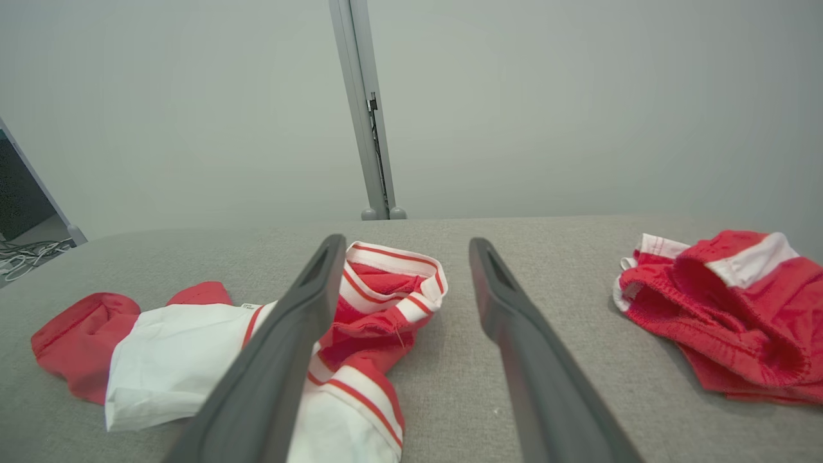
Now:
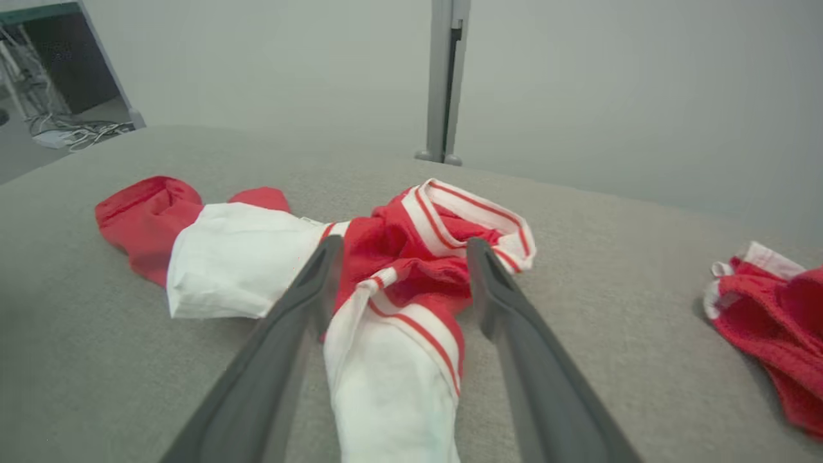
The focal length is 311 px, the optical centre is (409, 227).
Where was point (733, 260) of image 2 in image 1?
[635, 252]
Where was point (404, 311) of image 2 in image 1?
[336, 375]
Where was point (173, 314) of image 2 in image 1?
[109, 430]
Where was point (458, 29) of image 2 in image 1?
[372, 100]
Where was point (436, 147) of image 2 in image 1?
[379, 204]
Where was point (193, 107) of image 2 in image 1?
[134, 212]
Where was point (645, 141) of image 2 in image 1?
[556, 162]
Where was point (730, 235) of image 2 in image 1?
[633, 230]
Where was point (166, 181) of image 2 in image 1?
[103, 297]
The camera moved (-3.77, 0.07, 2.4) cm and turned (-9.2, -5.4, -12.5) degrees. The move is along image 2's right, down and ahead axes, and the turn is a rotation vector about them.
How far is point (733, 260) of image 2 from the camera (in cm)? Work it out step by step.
In image 1: (635, 252)
Lens distortion: too large to triangulate
Depth by eye ≈ 25.1 cm
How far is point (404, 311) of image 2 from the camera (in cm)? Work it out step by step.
In image 1: (336, 375)
Lens distortion: small
Without the rotation = (336, 375) rotated by (9.2, 5.4, 12.5) degrees = (347, 301)
Parallax in x = 347 − 404 = -57 px
Pixels from centre = 347 − 409 = -62 px
Depth = (focal length × move right − pixels from centre × move ahead) ÷ parallax = (311 × (-3.77) − (-62) × 2.4) ÷ (-57) = (-1172.47 − (-148.8)) ÷ (-57) = -1023.67 ÷ (-57) = 18.0 cm
